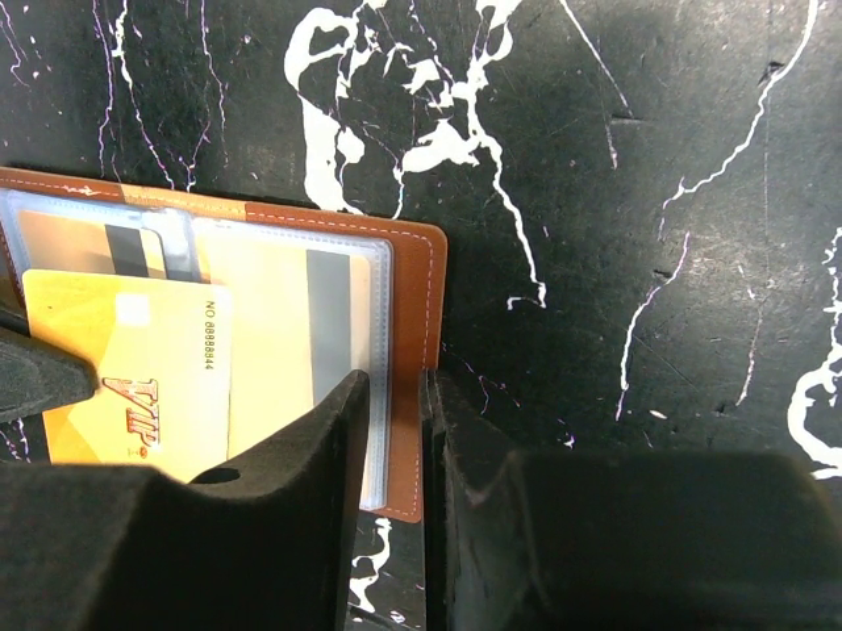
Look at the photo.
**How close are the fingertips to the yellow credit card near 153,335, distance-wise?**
2.9in

